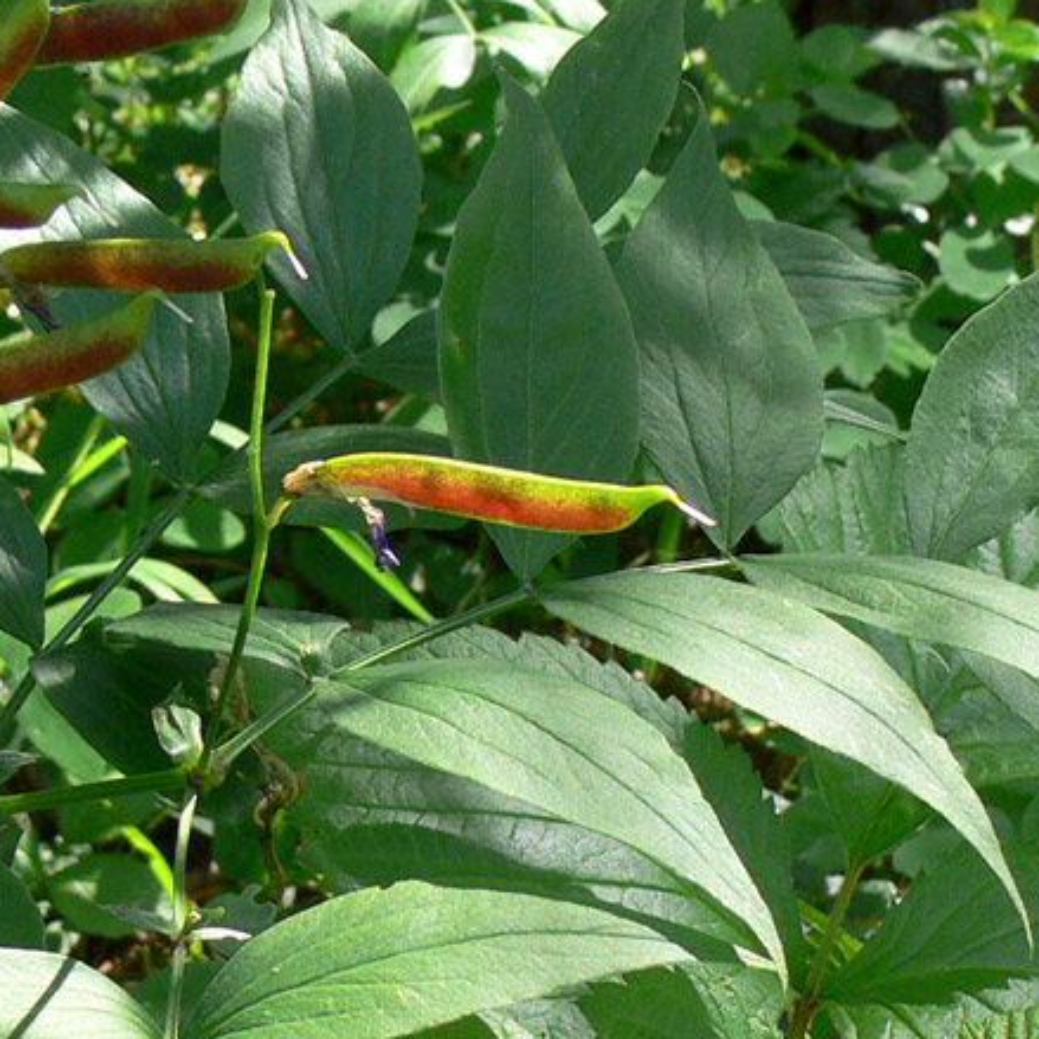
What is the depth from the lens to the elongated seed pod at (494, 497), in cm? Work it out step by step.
Opposite edges: (288, 471), (704, 519)
Real size across the line of sight ≈ 5.7 cm
Size in the image = sqrt((704 - 288)^2 + (519 - 471)^2) = 419 px
Focal length ≈ 3610 px
Depth = focal length * real size / size in the image = 3610 * 5.7 / 419 = 49.1 cm
